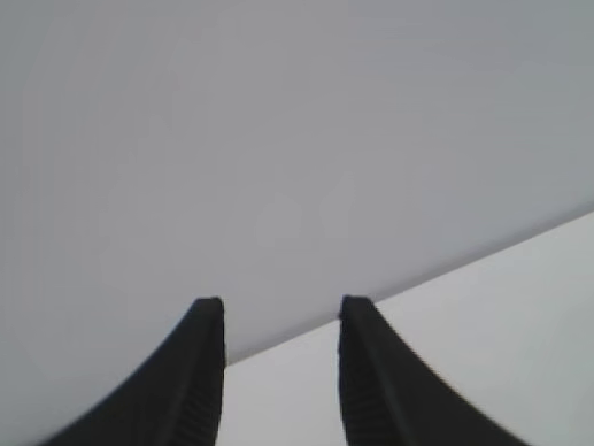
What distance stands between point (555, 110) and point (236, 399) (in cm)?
32.8

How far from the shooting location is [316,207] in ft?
1.40

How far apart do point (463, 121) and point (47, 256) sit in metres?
0.30

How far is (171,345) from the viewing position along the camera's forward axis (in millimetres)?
97

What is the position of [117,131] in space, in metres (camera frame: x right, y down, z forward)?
(-0.107, -0.055, 0.351)

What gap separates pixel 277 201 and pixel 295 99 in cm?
7.2

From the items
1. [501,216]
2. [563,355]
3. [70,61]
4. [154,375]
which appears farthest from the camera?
[501,216]

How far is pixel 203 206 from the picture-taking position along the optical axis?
38.8cm

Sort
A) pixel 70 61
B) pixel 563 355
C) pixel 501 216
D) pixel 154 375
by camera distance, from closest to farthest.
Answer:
pixel 154 375, pixel 70 61, pixel 563 355, pixel 501 216

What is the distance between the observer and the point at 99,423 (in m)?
0.07

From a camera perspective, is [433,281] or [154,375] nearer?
[154,375]

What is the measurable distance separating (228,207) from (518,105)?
236 mm

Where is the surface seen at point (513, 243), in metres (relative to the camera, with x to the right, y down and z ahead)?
(0.187, 0.017, 0.522)

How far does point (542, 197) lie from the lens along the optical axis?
508mm

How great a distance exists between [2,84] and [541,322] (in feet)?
1.26

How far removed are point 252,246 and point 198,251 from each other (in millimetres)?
40

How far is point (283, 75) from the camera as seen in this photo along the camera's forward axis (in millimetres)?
372

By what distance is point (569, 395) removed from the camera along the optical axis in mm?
371

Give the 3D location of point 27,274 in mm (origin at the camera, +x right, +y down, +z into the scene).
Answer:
(-166, 31, 364)

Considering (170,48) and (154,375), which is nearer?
(154,375)

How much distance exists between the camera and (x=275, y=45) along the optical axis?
364 mm

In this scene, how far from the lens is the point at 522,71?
17.36 inches

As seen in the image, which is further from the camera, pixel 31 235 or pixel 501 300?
pixel 501 300
